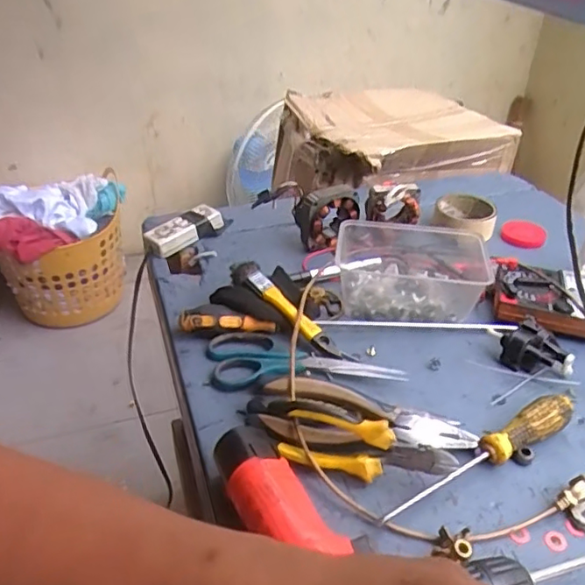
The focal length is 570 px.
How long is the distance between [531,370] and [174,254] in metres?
0.483

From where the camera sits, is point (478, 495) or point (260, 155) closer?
point (478, 495)

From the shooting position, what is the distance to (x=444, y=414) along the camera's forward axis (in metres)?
0.541

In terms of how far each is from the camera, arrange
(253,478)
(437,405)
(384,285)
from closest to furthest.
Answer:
1. (253,478)
2. (437,405)
3. (384,285)

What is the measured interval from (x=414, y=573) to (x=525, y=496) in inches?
10.20

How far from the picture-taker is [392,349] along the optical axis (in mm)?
617

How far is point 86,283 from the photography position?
1658 mm

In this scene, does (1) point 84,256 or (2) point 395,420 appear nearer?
(2) point 395,420

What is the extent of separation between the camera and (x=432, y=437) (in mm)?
504

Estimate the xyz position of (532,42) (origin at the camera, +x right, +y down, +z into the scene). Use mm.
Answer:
(841, -875, 2000)

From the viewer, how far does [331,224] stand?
791mm

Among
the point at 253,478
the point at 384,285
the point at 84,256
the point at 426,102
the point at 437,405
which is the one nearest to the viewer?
the point at 253,478

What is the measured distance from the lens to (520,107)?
2083 mm

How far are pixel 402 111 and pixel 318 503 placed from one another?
0.923m

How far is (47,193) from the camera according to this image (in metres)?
1.637

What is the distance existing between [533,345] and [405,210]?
0.307 metres

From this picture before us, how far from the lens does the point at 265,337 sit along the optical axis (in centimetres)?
62.0

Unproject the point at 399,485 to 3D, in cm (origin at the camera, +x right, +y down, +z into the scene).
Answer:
(9.0, 16.2, 48.0)

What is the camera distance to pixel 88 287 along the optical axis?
5.495 ft

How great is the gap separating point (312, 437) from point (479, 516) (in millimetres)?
149

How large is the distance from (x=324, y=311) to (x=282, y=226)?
230mm

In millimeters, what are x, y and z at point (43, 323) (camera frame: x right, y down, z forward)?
(-757, 94, 1736)

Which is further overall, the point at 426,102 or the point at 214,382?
the point at 426,102
